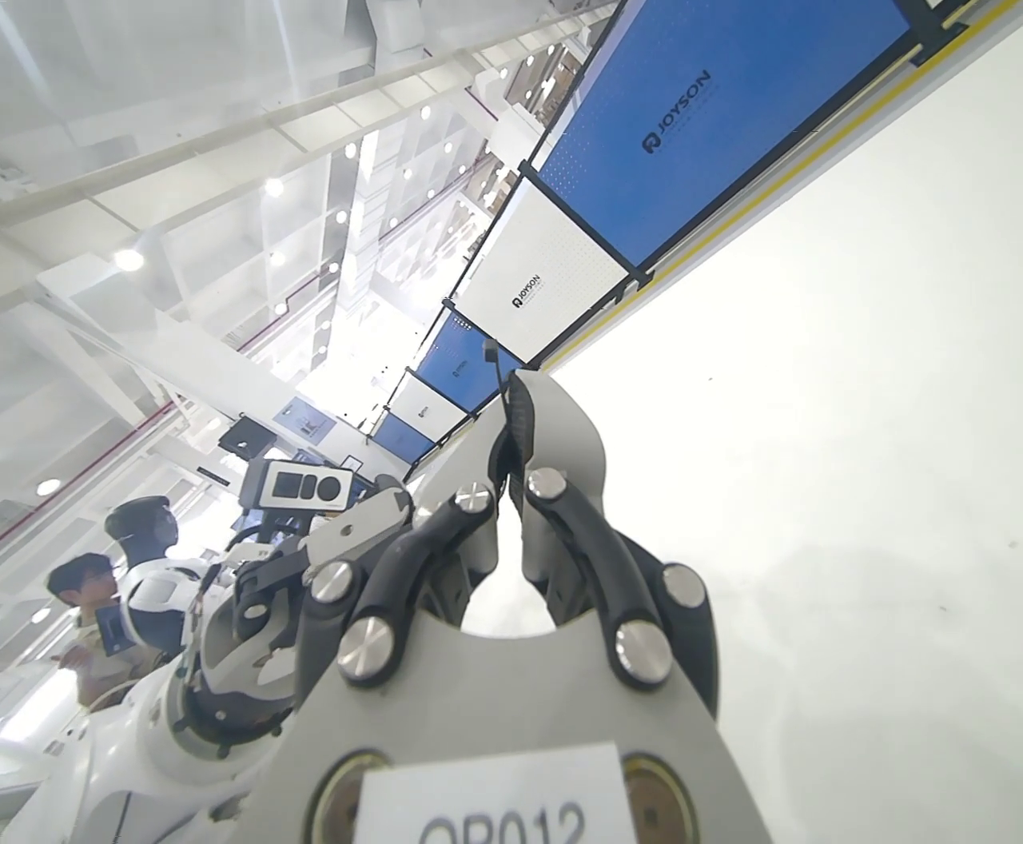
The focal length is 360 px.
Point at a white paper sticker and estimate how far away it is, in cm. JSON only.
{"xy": [488, 800], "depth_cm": 4.5}
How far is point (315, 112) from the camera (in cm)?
343.0
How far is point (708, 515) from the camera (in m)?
0.213
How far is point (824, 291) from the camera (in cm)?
24.7
